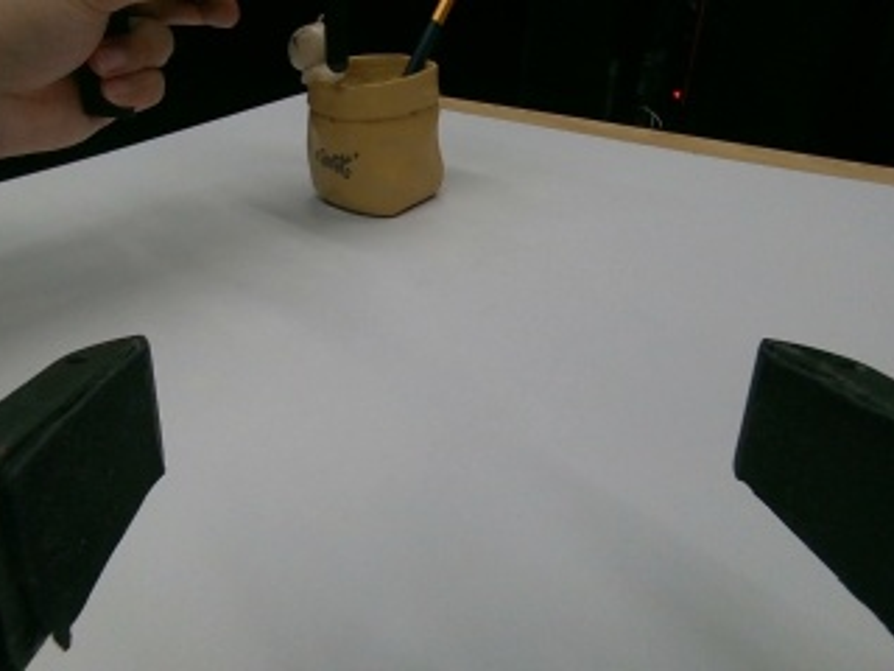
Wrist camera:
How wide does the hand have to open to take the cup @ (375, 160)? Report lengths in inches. 3.0
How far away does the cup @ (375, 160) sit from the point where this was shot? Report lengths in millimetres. 342
